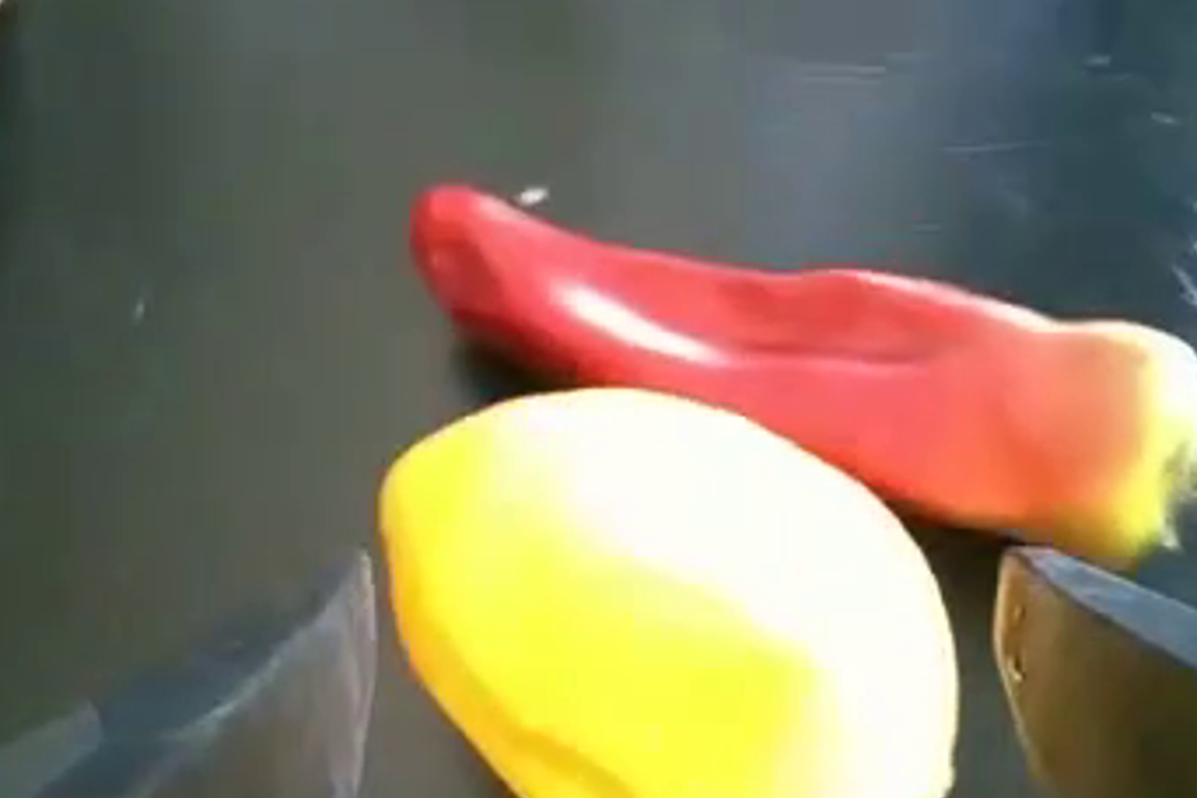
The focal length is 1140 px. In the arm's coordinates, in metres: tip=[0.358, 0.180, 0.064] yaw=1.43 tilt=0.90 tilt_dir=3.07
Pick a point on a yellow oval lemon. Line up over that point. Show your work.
Yellow oval lemon: pixel (677, 631)
Spot straight below the gripper: (706, 665)
Error right in the image ≈ -0.004 m
Error up in the image ≈ 0.004 m
Image right, in the arm's axes = (cos(yaw), sin(yaw)) = (cos(1.43), sin(1.43)) = (0.140, 0.990)
Image up, in the arm's axes = (-sin(yaw), cos(yaw)) = (-0.990, 0.140)
Move = error right · image right + error up · image up = -0.004 · (0.140, 0.990) + 0.004 · (-0.990, 0.140) = (-0.005, -0.003) m
Target = tip + move = (0.358, 0.180) + (-0.005, -0.003) = (0.353, 0.177) m
Distance to move = √((-0.005)² + (-0.003)²) = 0.006 m
Lined up before the move (within 0.02 m)? 0.006 < 0.02, so yes
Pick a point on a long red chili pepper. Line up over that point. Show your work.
Long red chili pepper: pixel (862, 386)
Spot straight below the gripper: (706, 665)
Error right in the image ≈ 0.024 m
Error up in the image ≈ 0.045 m
Image right, in the arm's axes = (cos(yaw), sin(yaw)) = (cos(1.43), sin(1.43)) = (0.140, 0.990)
Image up, in the arm's axes = (-sin(yaw), cos(yaw)) = (-0.990, 0.140)
Move = error right · image right + error up · image up = 0.024 · (0.140, 0.990) + 0.045 · (-0.990, 0.140) = (-0.041, 0.030) m
Target = tip + move = (0.358, 0.180) + (-0.041, 0.030) = (0.317, 0.210) m
Distance to move = √((-0.041)² + 0.030²) = 0.051 m
Lined up before the move (within 0.02 m)? 0.051 ≥ 0.02, so no
